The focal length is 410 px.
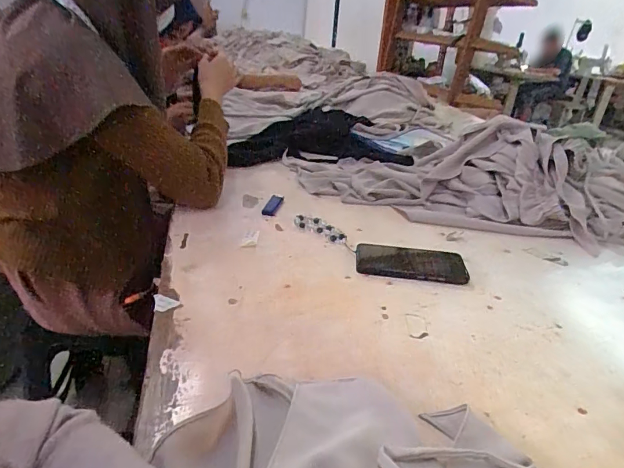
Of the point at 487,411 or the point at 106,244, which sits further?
the point at 106,244

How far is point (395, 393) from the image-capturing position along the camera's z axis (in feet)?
1.305

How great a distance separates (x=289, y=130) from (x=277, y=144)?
5.5 centimetres

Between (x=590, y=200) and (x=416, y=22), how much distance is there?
2193 mm

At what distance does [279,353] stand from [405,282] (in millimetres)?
222

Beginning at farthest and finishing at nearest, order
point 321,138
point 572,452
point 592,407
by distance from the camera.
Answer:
point 321,138 → point 592,407 → point 572,452

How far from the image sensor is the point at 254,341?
461 millimetres

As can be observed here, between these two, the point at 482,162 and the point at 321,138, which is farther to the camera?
the point at 321,138

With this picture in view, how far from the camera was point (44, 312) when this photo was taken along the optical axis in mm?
780

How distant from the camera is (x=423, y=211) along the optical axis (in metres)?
0.799

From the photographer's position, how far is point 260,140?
111.2 centimetres

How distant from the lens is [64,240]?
2.388 feet

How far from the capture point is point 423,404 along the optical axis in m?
0.393

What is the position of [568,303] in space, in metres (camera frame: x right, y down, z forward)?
(0.354, 0.095, 0.557)

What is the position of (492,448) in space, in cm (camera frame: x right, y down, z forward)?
(14.8, 17.6, 33.4)

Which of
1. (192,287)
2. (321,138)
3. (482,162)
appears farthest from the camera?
(321,138)

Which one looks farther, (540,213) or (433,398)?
(540,213)

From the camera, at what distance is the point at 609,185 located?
797 millimetres

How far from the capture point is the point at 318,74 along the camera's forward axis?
2.406 metres

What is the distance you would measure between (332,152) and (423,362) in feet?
2.461

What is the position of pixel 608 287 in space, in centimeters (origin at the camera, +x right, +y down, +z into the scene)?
(45.1, 8.1, 61.0)

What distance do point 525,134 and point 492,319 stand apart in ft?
1.633

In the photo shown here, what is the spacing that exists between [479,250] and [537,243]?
0.121 meters
